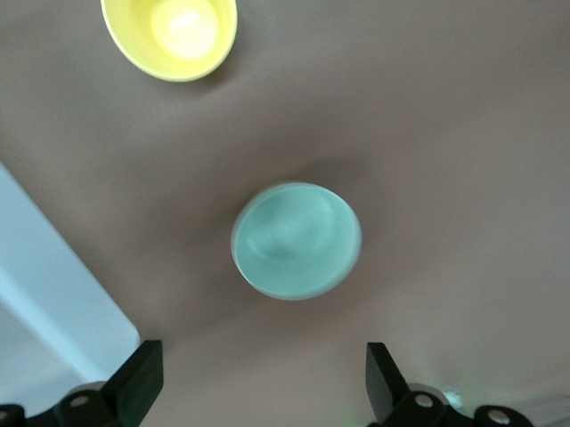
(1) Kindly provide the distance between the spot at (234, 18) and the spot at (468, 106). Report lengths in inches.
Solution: 9.3 inches.
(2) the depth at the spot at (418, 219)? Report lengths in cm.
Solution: 38.0 centimetres.
